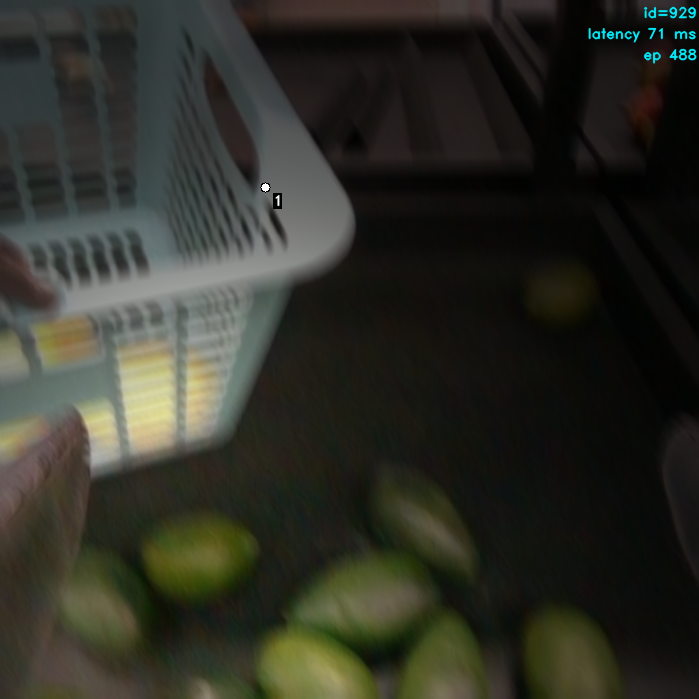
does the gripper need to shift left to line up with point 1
Yes

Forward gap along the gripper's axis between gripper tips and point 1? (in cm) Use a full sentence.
The along-axis distance from the fingertips to point 1 works out to 23.8 cm.

